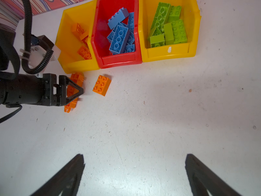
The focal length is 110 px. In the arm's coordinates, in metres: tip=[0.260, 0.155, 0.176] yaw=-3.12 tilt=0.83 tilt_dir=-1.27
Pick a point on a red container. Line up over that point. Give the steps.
Red container: pixel (118, 61)
Spot straight below the gripper: (153, 145)
Offset right in the picture ≈ -0.075 m
Offset up in the picture ≈ 0.193 m
Picture right, in the arm's axes = (cos(yaw), sin(yaw)) = (cos(-3.12), sin(-3.12)) = (-1.000, -0.022)
Picture up, in the arm's axes = (-sin(yaw), cos(yaw)) = (0.022, -1.000)
Move = offset right * picture right + offset up * picture up = -0.075 * (-1.000, -0.022) + 0.193 * (0.022, -1.000) = (0.079, -0.191) m
New position = tip + move = (0.260, 0.155) + (0.079, -0.191) = (0.339, -0.036) m
Distance to move = sqrt(0.079^2 + (-0.191)^2) = 0.207 m
Lined up to begin with (within 0.02 m)? 0.207 >= 0.02, so no
